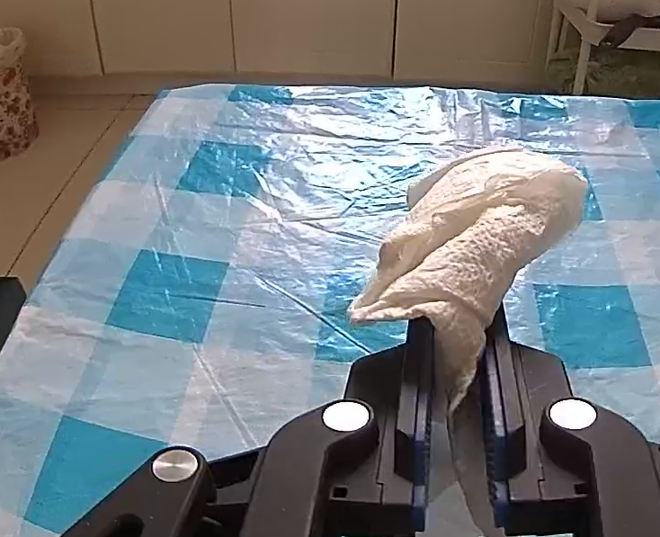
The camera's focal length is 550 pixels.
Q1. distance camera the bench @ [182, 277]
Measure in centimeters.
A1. 29.8

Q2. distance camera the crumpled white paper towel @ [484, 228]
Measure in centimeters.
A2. 12.5

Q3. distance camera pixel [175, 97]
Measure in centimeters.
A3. 43.4

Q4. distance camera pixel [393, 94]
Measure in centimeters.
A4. 43.1

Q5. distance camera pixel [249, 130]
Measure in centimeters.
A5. 39.9

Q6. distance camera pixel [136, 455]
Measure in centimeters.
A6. 22.3

